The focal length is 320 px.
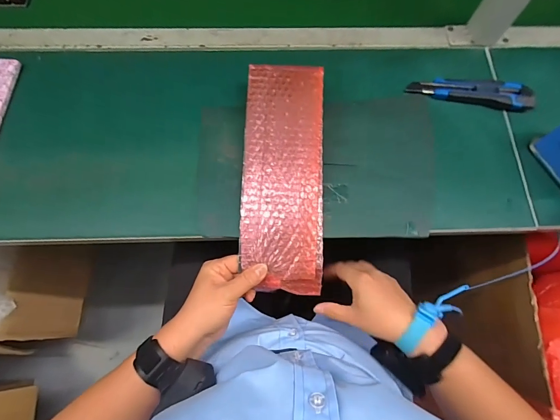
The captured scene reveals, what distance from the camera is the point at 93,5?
0.654 metres

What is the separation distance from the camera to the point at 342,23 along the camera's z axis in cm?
89.1

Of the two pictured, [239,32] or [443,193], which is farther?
[239,32]

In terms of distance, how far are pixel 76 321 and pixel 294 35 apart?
876mm

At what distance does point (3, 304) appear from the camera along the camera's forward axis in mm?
722

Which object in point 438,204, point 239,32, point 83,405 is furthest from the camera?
point 239,32

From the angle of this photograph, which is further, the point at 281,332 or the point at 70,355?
the point at 70,355

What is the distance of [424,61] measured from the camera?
52.5 centimetres

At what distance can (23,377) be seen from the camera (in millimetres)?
973

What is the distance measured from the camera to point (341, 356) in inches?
15.12

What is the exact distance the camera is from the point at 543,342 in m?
0.531

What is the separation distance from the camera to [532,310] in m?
0.556

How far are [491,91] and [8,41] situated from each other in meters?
0.741

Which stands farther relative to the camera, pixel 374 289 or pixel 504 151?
pixel 504 151

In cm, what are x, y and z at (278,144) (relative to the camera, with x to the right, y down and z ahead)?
(-0.2, -8.6, 42.4)

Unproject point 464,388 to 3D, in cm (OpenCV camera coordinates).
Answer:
(20.4, 19.7, 35.7)

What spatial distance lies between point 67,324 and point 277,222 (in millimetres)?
751

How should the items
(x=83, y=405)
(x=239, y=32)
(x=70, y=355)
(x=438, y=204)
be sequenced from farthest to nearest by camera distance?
(x=70, y=355) → (x=239, y=32) → (x=438, y=204) → (x=83, y=405)

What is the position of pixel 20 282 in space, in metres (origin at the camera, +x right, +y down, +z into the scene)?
(-0.610, 0.172, 0.759)

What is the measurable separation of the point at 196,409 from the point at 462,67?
58.4 cm

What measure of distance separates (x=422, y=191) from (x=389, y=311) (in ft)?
0.547

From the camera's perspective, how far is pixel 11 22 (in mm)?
538

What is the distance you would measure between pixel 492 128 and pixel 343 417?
17.74 inches
